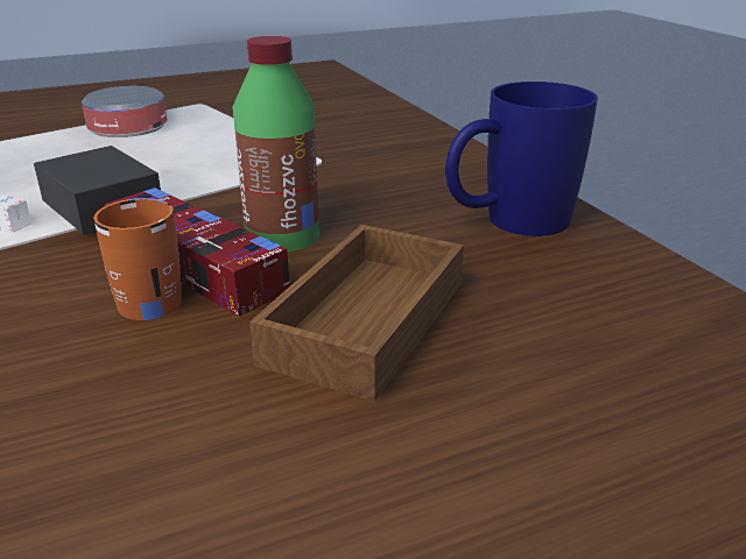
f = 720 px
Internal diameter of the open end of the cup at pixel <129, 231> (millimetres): 43 mm
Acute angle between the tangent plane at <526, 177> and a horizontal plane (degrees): 86 degrees
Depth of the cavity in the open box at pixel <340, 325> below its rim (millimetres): 24 mm
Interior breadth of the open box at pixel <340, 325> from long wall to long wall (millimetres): 65 mm
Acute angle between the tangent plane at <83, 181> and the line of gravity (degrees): 90 degrees
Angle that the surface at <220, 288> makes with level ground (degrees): 90 degrees
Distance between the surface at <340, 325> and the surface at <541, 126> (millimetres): 207 mm
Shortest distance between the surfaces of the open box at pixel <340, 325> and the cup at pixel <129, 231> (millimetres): 77 mm
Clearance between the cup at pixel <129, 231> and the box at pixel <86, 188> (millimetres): 102 mm
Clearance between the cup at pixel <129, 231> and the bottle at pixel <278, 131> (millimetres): 75 mm
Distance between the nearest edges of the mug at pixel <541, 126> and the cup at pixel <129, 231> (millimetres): 200 mm
